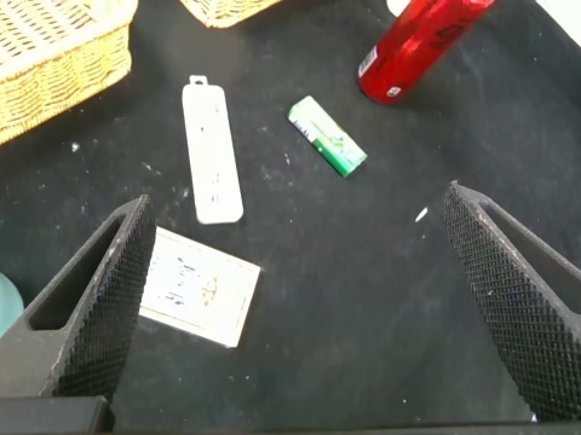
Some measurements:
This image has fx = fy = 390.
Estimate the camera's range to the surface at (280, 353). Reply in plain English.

Close to 297 millimeters.

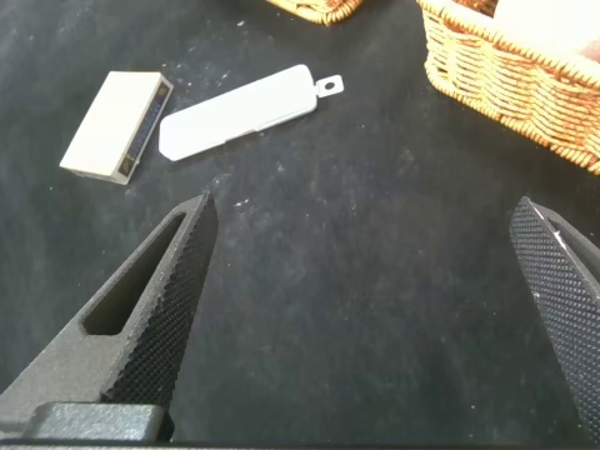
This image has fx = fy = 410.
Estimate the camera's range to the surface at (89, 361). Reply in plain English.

Close to 75 millimeters.

